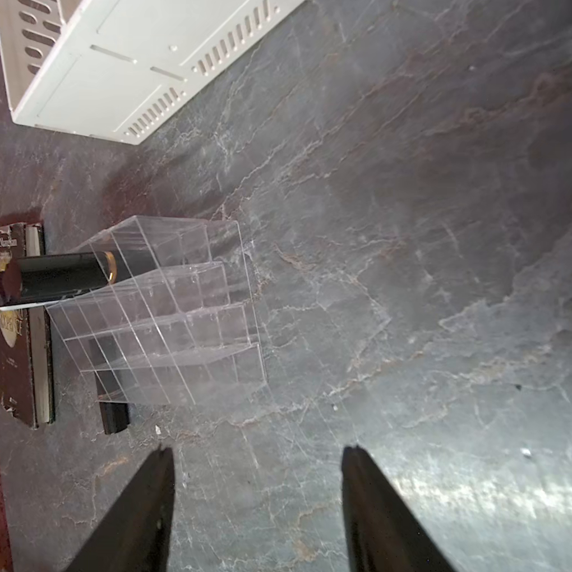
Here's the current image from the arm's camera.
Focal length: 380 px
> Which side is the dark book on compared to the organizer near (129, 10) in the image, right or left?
left
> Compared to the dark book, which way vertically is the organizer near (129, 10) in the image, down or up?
up
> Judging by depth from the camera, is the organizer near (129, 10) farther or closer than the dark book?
closer
